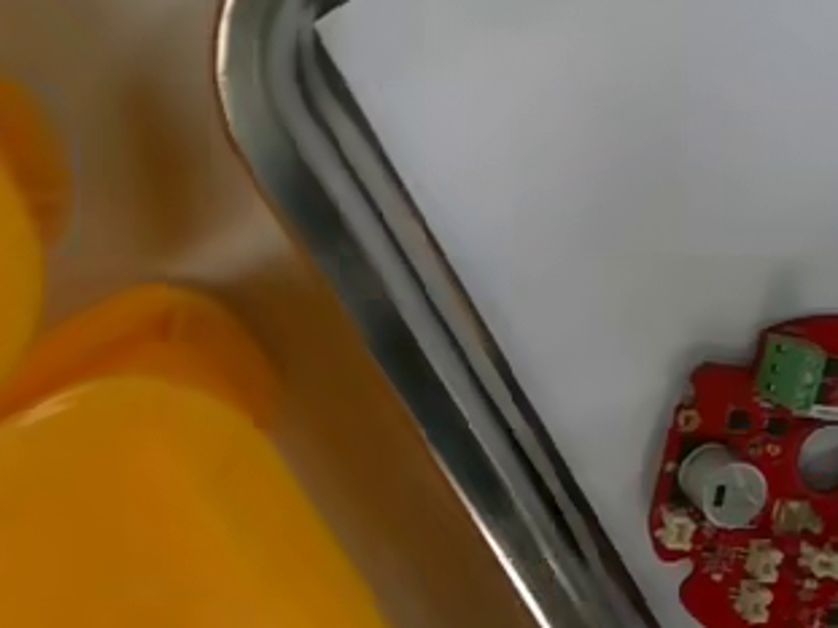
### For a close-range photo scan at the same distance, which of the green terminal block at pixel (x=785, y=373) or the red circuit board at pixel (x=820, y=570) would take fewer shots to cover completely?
the green terminal block

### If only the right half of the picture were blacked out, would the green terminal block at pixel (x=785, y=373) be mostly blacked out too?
yes

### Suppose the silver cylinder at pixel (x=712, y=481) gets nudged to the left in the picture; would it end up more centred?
yes

